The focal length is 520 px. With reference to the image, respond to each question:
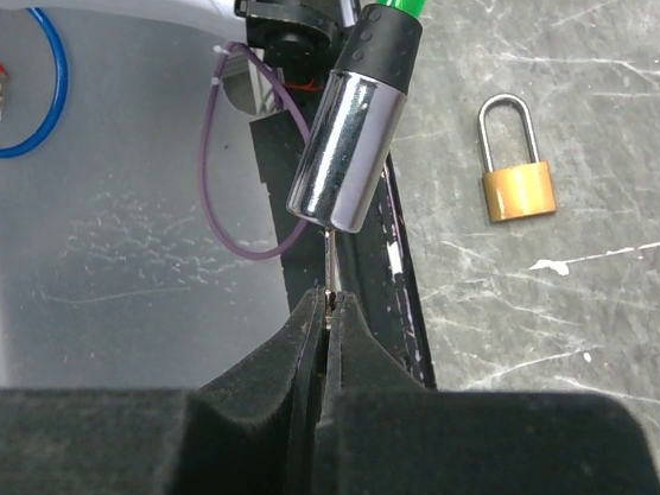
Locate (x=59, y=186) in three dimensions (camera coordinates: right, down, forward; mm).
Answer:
(-310, -70, 601)

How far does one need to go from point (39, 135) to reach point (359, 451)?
2.225 ft

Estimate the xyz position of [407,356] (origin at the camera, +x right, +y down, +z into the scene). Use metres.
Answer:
(0.073, 0.102, 0.484)

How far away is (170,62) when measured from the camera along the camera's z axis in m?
0.563

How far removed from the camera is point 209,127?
0.546m

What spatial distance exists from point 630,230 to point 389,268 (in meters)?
0.214

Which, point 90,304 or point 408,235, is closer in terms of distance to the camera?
point 408,235

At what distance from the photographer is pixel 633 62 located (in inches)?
17.10

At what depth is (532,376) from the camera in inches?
17.79

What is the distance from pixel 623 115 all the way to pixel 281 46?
0.300 metres

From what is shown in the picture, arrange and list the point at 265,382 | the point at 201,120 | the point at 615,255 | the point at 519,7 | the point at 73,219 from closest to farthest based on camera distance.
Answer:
the point at 265,382 → the point at 615,255 → the point at 519,7 → the point at 201,120 → the point at 73,219

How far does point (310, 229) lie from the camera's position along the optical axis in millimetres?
510

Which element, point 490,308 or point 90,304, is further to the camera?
point 90,304

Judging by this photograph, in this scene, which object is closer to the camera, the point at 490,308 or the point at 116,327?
the point at 490,308

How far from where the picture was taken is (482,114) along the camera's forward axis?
1.526 ft

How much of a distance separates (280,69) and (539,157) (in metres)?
0.266

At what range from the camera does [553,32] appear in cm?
45.4

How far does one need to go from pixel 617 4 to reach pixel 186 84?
42.8cm

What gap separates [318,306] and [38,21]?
0.649 m

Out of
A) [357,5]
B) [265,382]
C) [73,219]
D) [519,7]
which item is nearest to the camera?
[265,382]

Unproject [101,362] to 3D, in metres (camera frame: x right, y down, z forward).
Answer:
(-0.251, 0.126, 0.578)

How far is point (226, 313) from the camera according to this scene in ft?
1.755

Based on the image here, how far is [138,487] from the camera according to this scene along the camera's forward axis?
0.030 metres
